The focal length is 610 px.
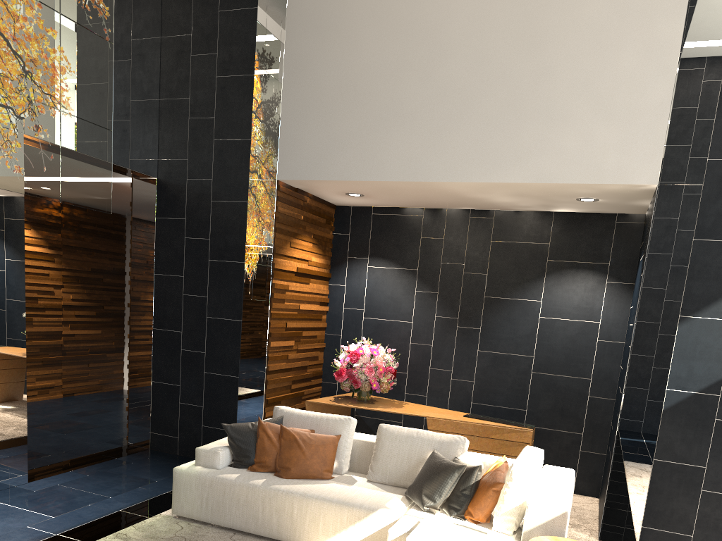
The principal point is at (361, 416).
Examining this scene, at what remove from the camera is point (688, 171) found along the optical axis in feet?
14.5

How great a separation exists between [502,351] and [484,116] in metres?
2.32

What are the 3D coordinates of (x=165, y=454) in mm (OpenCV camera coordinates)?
(-2070, 405, 6433)

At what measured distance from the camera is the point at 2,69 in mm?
3502

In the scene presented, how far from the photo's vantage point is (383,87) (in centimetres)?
514

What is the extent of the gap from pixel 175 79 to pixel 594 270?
4443mm

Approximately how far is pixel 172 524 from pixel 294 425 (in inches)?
46.7

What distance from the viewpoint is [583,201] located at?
5.38 metres

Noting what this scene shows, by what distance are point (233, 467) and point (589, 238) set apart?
159 inches

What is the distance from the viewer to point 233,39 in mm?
5577

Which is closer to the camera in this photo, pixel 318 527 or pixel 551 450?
pixel 318 527

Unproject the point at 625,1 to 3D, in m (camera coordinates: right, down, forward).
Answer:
(1.93, -3.02, 4.42)

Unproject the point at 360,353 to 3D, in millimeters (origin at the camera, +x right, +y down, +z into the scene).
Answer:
(-4, -628, 6037)

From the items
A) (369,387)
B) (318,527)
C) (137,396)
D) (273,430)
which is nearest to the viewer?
(318,527)

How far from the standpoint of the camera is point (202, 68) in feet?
18.8

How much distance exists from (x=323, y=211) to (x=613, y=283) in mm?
3071

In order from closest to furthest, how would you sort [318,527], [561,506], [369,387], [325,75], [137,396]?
[561,506], [318,527], [325,75], [369,387], [137,396]

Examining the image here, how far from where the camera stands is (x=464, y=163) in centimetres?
499

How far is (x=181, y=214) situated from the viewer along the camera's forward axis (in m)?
6.04

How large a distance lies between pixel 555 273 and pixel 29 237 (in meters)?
6.77

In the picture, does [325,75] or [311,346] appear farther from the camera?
[311,346]

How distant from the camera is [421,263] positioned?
6.53m

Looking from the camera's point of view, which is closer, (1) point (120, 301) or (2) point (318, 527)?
(2) point (318, 527)
